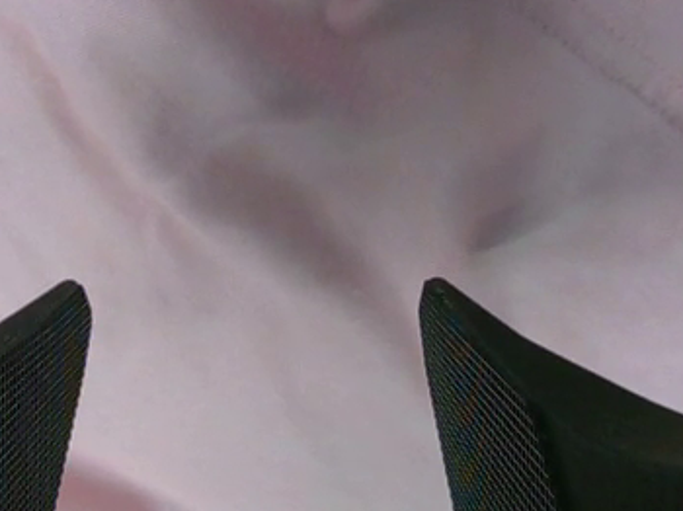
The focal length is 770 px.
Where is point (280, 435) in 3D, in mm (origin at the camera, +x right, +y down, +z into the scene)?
(-18, 52, 228)

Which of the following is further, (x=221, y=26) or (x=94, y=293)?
(x=94, y=293)

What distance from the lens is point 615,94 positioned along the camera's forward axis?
0.461 ft

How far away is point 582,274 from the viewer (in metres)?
0.17

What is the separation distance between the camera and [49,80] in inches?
6.50

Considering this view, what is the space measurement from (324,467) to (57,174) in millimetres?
116

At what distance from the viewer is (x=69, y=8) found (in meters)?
0.15

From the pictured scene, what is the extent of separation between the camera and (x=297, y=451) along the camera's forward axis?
23.1cm

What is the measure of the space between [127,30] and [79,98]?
0.02 m

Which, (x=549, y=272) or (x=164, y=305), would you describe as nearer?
(x=549, y=272)

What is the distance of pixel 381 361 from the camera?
0.652 ft

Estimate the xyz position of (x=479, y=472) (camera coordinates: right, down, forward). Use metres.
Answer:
(0.019, 0.030, 0.109)

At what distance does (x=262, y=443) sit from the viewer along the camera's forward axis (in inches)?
9.15

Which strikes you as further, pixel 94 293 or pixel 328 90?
pixel 94 293

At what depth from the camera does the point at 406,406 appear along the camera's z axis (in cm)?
20.7

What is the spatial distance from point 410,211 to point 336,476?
0.337 feet

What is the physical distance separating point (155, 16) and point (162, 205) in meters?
0.05

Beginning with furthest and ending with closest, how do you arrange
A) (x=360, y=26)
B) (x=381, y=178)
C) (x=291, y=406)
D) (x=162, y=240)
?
(x=291, y=406) > (x=162, y=240) > (x=381, y=178) > (x=360, y=26)

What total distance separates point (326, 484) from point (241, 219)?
0.10 m

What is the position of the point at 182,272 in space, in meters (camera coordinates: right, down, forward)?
(-0.041, 0.004, 0.194)

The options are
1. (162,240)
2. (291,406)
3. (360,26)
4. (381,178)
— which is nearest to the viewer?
(360,26)

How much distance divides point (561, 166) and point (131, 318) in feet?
0.40

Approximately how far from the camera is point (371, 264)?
179 millimetres
